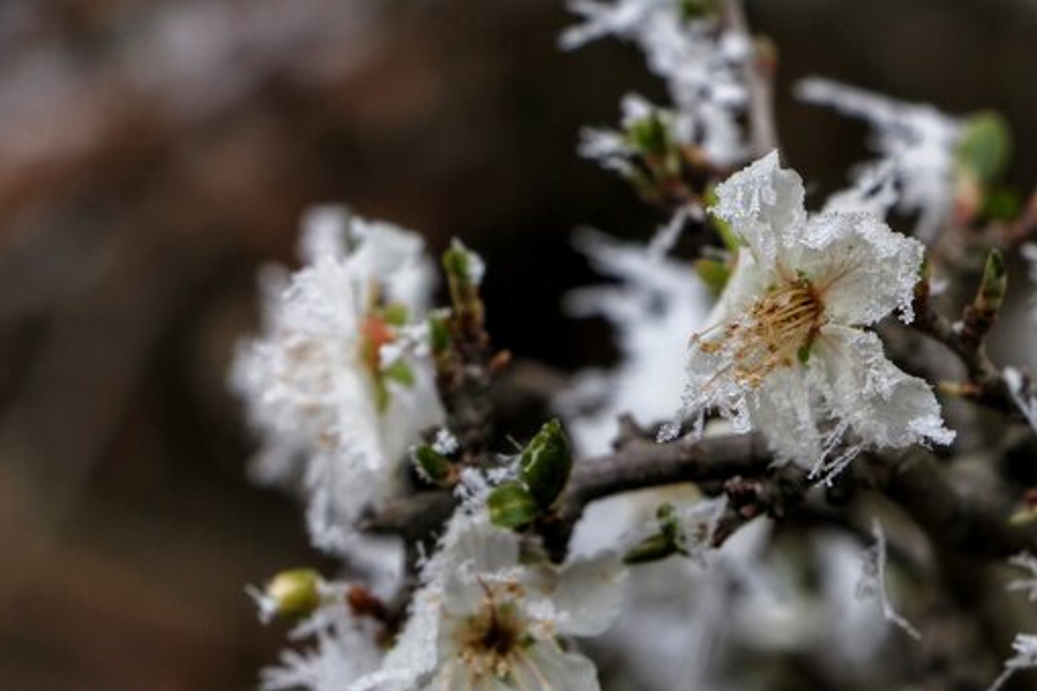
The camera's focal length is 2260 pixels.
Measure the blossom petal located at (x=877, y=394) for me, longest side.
12 millimetres.
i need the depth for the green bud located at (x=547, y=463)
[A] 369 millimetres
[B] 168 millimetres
[B] 168 millimetres
